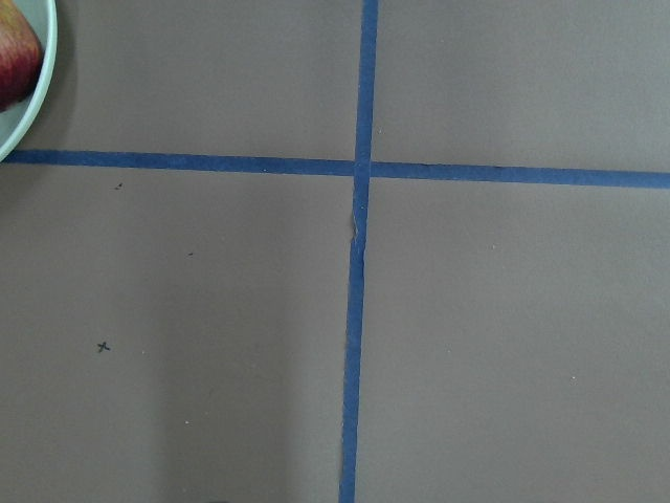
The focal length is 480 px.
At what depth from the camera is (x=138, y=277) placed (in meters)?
0.327

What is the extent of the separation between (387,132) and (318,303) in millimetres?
123

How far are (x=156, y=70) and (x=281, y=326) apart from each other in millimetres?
192

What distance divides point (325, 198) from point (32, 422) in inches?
9.90

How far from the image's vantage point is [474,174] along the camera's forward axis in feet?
1.058

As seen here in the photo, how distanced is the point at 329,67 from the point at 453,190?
4.60 inches

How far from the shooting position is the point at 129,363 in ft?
1.074

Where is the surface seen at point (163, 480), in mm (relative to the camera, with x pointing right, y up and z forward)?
(-117, -157, 328)

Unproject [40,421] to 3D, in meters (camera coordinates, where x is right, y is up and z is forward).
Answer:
(-0.202, -0.118, 0.329)

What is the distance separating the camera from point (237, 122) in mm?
324

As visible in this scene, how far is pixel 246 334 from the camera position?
12.84 inches

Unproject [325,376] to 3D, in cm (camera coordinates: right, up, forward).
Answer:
(-0.7, -8.6, 32.6)

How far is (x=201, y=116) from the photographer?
325 mm

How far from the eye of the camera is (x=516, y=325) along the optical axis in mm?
323

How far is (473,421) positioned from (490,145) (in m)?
0.186

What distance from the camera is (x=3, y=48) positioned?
293 mm

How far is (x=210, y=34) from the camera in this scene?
1.063 feet

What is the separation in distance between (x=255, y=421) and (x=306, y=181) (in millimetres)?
166
